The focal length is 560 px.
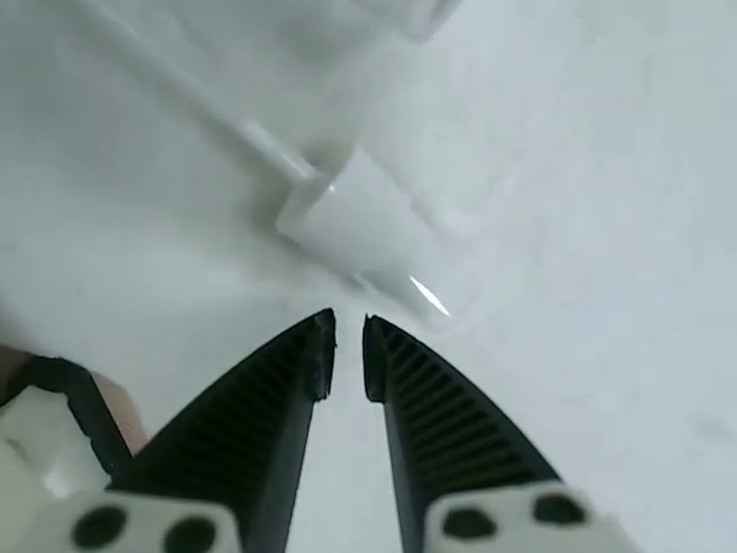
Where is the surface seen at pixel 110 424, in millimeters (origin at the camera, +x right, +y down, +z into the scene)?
(-72, 42, 157)

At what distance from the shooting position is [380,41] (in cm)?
11.2

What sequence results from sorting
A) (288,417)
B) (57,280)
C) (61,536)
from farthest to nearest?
(57,280) > (288,417) > (61,536)

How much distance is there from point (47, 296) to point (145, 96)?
5.8 cm

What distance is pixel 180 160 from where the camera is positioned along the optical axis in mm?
123

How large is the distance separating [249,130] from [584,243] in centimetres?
8.1

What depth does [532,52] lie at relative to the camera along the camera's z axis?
113 millimetres

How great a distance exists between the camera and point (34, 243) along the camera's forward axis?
0.432ft

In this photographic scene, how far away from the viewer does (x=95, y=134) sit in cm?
12.0

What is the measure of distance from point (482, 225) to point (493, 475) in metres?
0.062

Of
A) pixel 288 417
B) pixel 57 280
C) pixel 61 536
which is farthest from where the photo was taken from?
pixel 57 280

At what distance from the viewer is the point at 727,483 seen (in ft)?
0.552

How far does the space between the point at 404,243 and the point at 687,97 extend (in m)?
0.067

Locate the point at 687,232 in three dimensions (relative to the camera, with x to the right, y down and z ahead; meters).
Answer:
(0.075, -0.010, 0.131)

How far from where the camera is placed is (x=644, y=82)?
116mm

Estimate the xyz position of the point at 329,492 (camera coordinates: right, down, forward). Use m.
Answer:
(-0.012, 0.065, 0.170)

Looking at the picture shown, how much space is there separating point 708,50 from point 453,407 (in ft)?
0.292

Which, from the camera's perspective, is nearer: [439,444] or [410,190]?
[439,444]

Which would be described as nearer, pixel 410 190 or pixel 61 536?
pixel 61 536

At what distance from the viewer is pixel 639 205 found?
0.128 metres

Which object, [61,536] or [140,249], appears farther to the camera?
[140,249]

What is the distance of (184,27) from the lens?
0.110 metres

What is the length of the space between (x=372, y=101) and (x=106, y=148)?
5.9 centimetres
